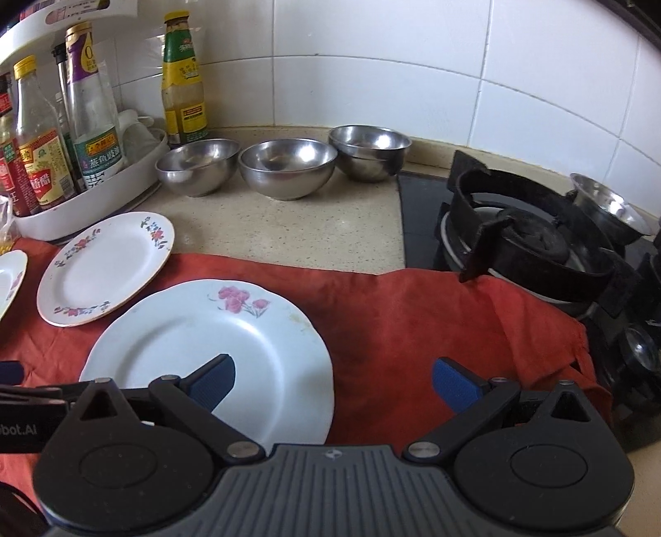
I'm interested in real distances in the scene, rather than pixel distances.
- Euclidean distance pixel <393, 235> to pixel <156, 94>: 19.8 inches.
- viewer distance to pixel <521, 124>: 15.3 inches.
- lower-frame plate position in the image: <198, 339>
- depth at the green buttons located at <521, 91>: Not in this picture.
